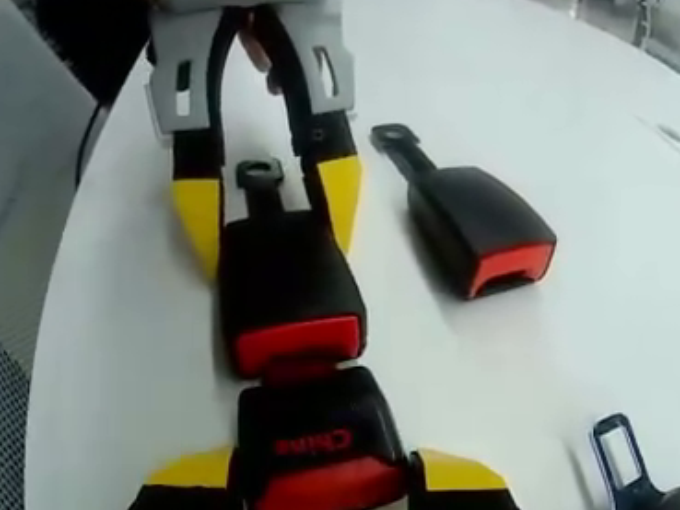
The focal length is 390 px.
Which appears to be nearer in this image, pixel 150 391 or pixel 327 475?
pixel 327 475

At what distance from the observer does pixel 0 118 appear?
0.745 feet

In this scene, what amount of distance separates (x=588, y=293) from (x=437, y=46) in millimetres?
421

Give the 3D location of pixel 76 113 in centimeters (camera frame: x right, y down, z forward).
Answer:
(-25.0, -14.5, 29.7)

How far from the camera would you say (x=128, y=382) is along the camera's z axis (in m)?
0.141

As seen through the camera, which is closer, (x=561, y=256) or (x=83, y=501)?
(x=83, y=501)

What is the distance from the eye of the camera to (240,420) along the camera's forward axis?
4.40 inches

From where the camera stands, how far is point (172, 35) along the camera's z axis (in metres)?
0.140

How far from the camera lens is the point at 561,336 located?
16.0 centimetres

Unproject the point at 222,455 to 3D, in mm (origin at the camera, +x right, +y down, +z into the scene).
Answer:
(-32, 56, 95)

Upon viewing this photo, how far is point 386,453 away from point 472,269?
0.086 meters

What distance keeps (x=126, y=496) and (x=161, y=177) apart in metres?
0.207

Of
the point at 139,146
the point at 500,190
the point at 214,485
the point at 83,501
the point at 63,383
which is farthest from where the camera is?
the point at 139,146

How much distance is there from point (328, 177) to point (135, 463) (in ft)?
0.483

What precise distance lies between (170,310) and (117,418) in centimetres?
5.8

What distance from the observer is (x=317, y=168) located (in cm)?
17.6

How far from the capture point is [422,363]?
15.2 cm

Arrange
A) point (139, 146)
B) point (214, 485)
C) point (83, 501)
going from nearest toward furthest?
point (214, 485) → point (83, 501) → point (139, 146)

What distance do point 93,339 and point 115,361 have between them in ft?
0.067

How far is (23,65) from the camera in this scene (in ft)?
0.794

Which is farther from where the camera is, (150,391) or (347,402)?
(150,391)

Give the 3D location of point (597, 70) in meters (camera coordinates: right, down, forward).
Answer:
(0.441, -0.320, 0.501)

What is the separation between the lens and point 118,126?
318 millimetres
